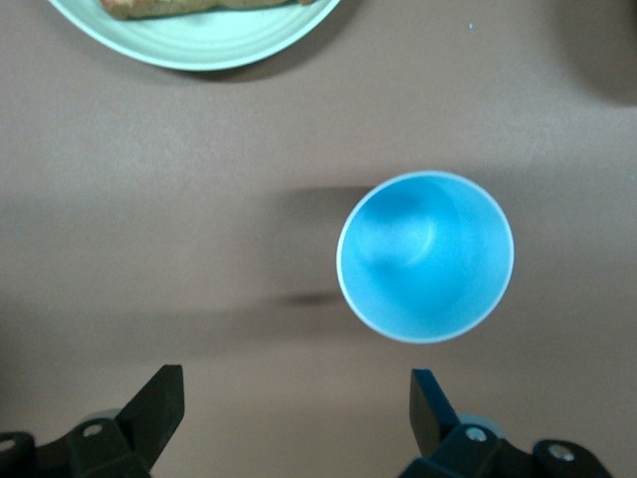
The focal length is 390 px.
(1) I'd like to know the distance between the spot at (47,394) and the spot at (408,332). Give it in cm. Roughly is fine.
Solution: 26 centimetres
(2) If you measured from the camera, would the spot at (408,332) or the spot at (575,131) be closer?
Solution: the spot at (408,332)
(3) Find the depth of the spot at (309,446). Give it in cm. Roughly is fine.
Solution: 28 centimetres
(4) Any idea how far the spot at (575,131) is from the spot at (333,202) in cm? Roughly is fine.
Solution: 16 centimetres
